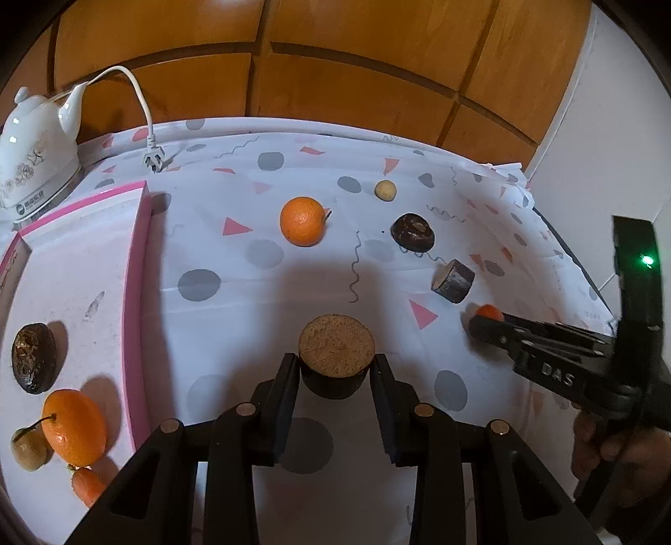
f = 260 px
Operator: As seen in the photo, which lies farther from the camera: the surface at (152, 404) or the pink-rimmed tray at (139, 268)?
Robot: The pink-rimmed tray at (139, 268).
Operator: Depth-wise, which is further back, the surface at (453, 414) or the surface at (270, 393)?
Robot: The surface at (453, 414).
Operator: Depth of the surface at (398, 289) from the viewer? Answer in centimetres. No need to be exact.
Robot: 20 centimeters.
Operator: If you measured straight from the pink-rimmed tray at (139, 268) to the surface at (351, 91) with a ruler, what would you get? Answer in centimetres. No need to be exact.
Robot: 41 centimeters.
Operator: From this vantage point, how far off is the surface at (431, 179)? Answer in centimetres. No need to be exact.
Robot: 36 centimeters.
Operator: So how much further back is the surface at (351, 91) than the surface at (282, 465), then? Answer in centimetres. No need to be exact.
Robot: 23 centimeters.
